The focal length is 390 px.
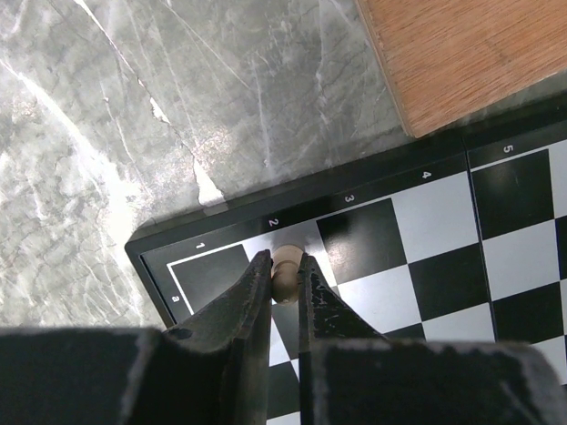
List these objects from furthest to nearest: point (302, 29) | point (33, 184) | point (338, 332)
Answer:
point (33, 184), point (302, 29), point (338, 332)

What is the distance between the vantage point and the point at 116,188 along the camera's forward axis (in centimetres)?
17.1

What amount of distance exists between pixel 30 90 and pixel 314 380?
0.172 metres

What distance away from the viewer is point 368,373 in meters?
0.032

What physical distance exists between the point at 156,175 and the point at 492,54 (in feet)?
0.458

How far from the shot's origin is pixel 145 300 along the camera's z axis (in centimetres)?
19.0

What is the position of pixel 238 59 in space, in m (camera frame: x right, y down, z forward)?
(-0.017, -0.059, 0.152)

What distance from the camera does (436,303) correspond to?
17.2 cm

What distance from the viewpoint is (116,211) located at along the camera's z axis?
174mm

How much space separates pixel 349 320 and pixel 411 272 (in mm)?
94

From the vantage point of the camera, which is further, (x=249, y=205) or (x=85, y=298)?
(x=85, y=298)

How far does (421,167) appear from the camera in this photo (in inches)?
5.93

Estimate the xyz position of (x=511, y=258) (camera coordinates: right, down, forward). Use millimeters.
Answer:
(99, 20, 164)

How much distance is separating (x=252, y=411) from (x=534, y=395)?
0.042 meters

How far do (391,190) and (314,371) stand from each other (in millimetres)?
130

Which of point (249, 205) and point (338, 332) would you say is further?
point (249, 205)

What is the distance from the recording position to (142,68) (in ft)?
0.505

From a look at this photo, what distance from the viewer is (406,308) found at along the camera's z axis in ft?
0.567

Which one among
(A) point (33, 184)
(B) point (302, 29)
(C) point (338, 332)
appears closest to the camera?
(C) point (338, 332)

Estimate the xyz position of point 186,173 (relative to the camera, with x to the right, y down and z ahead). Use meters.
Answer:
(-0.041, -0.016, 0.168)

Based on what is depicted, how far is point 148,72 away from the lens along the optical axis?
15.4 cm

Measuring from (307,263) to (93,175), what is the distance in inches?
4.00

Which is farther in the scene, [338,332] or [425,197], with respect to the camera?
[425,197]
